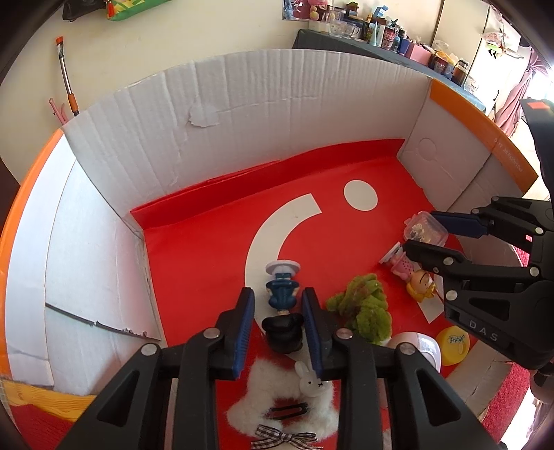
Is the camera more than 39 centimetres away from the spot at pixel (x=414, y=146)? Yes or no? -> no
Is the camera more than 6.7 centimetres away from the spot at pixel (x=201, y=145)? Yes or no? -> yes
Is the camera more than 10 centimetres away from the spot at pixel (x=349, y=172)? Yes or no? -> yes
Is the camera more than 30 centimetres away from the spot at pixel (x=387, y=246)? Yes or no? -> no
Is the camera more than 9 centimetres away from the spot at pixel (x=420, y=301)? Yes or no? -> yes
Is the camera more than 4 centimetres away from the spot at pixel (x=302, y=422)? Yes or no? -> yes
